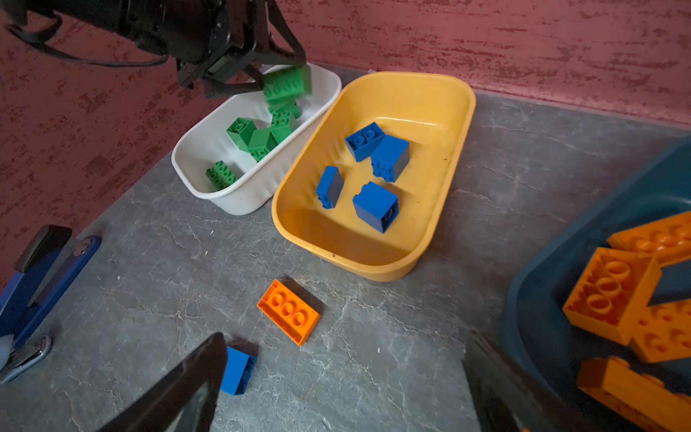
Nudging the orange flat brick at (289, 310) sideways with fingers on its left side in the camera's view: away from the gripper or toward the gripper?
Toward the gripper.
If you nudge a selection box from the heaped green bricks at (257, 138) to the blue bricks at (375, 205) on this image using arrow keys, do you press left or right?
Right.
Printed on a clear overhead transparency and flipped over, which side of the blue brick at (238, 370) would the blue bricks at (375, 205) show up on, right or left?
Left.
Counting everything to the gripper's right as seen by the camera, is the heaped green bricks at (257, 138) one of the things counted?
No.
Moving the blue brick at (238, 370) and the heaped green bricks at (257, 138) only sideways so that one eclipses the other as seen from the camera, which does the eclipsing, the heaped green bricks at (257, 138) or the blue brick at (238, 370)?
The blue brick.
